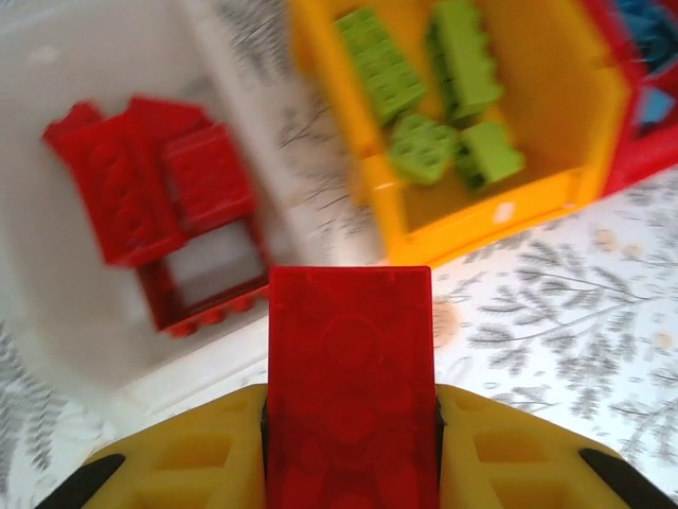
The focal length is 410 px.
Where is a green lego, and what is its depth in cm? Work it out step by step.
Location: (422, 143)
Edge pixels: (409, 179), (432, 121)
Size in the image = √((432 - 409)² + (179 - 121)²) = 62 px
True size ≈ 3.4 cm
Distance from the camera = focal length · true size / size in the image = 410 · 3.4 / 62 = 22.5 cm
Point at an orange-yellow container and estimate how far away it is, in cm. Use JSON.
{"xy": [561, 105], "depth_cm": 20.4}
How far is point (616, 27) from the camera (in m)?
0.182
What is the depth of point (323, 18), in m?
0.175
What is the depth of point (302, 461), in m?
0.074
